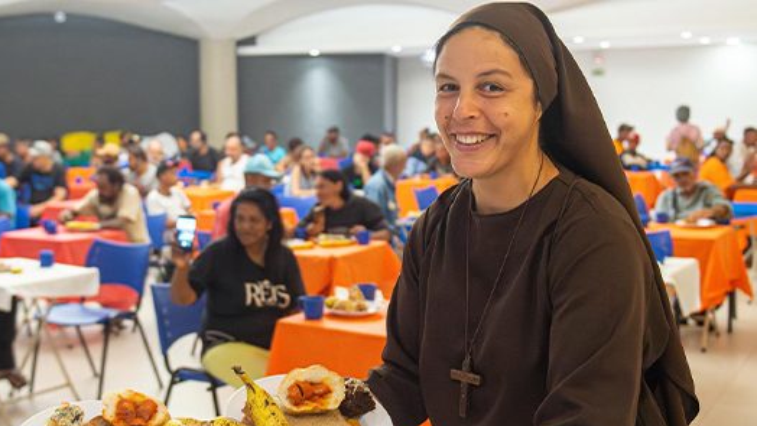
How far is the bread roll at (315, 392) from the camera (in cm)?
140.3
